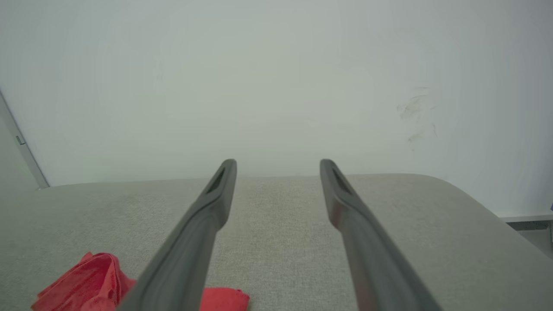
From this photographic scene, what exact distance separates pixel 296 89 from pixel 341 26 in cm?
19.2

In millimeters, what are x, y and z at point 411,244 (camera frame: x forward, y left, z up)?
(279, -186, -126)

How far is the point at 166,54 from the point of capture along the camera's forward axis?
1.973ft

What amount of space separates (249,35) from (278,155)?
35.3cm

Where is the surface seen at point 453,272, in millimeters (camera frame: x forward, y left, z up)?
(239, -213, -144)

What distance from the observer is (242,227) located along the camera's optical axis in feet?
1.09

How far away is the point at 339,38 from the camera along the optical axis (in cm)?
54.0

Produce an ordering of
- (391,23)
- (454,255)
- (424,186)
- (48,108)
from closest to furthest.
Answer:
(454,255)
(424,186)
(391,23)
(48,108)

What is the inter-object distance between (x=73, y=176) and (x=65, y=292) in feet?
2.93

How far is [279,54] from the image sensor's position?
569mm

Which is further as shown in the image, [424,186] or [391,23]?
[391,23]

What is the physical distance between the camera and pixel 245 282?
9.65 inches

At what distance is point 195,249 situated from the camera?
0.209ft

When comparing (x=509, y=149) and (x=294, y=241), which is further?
(x=509, y=149)

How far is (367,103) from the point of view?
595 millimetres

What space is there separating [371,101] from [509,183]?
1.825 feet

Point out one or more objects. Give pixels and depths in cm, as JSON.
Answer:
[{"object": "garment", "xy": [81, 281], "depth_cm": 20.1}]

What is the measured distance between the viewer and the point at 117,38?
23.60 inches
